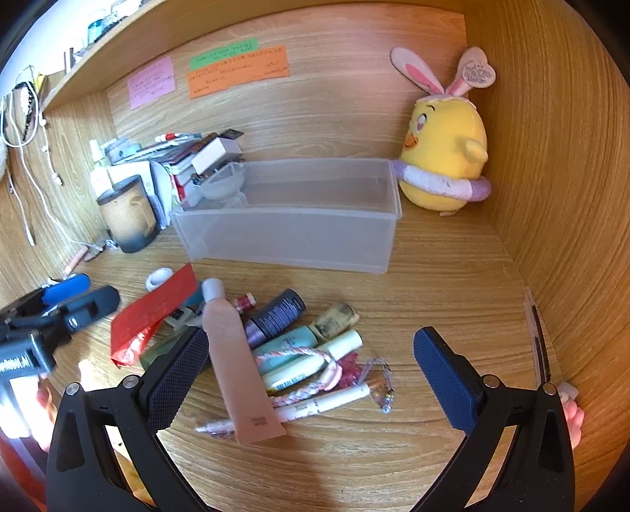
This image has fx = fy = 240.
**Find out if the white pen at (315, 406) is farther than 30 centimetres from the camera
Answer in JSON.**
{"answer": false}

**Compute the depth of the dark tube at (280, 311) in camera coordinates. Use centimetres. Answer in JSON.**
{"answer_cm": 19.5}

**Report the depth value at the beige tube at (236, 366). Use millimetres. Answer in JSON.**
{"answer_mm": 153}

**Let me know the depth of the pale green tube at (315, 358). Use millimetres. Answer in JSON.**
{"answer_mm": 170}

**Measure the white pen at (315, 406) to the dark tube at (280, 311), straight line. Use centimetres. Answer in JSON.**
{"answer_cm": 8.1}

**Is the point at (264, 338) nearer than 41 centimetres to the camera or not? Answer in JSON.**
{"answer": true}

